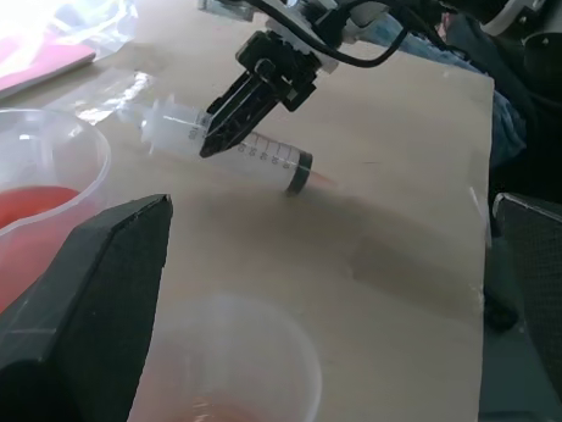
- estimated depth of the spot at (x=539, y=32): 30.7 cm.
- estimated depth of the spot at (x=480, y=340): 29.3 cm.
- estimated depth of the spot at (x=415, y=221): 37.1 cm.
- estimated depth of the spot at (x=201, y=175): 38.0 cm.
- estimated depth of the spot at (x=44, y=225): 21.7 cm.
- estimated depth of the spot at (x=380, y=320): 29.6 cm.
